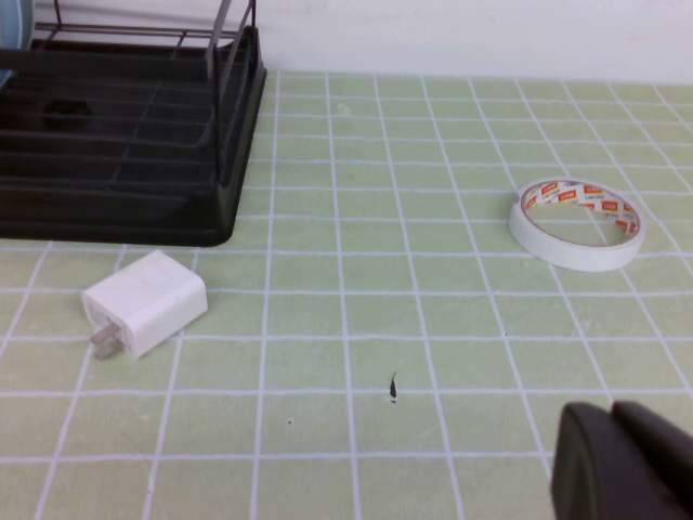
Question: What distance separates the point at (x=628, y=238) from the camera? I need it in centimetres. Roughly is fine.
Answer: 49 centimetres.

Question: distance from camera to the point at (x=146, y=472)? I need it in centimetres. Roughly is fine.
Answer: 33 centimetres.

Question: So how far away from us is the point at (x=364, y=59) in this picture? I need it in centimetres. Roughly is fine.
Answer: 72 centimetres.

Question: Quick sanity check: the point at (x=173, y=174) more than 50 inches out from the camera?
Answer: No.

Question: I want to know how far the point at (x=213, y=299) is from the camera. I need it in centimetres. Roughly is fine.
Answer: 43 centimetres.

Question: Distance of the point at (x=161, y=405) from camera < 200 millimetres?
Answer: No.

